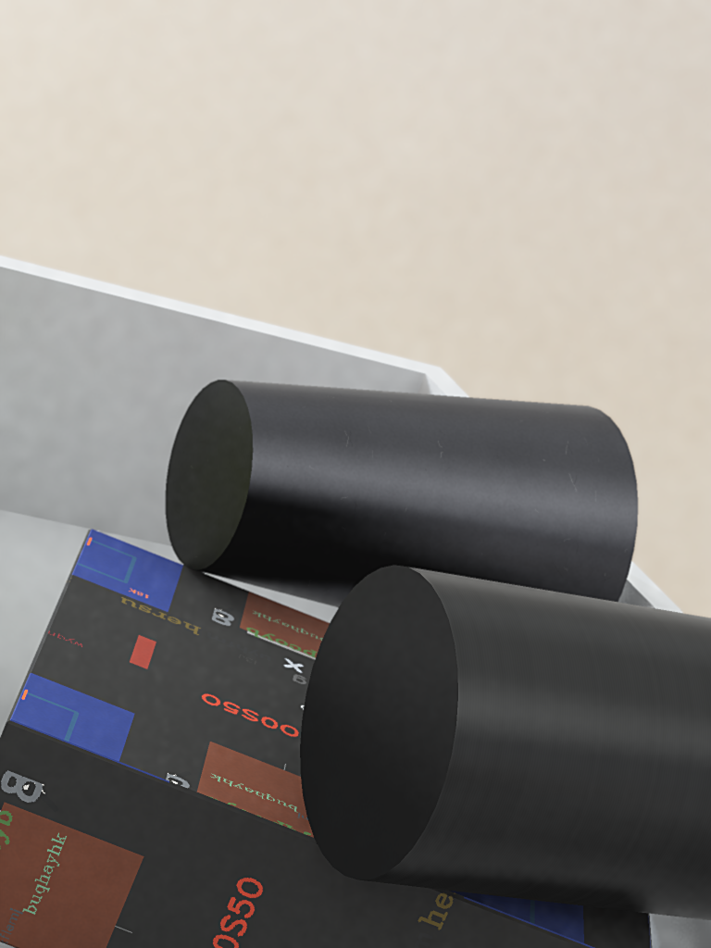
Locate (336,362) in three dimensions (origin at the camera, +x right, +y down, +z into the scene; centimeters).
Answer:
(-0.6, -3.3, 97.9)

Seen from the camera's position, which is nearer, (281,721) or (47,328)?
(281,721)

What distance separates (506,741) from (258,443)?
0.161m

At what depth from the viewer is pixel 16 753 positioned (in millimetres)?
698

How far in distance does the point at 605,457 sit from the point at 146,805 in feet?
0.640

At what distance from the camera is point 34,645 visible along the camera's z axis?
87.3cm

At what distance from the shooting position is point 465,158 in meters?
1.298

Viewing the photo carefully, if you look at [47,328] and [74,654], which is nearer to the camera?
[74,654]

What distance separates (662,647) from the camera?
69.3 cm

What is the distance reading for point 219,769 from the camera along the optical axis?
2.347ft

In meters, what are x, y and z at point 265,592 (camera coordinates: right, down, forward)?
(-0.027, 0.035, 0.979)

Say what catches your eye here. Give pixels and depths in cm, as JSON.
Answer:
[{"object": "cup", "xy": [399, 490], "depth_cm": 81.5}]

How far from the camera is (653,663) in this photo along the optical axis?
0.687m

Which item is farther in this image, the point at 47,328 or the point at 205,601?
the point at 47,328

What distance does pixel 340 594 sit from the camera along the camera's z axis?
0.826 meters

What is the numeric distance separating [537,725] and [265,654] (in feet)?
0.448

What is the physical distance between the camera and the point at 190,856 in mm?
703

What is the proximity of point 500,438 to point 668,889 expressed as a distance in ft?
0.558
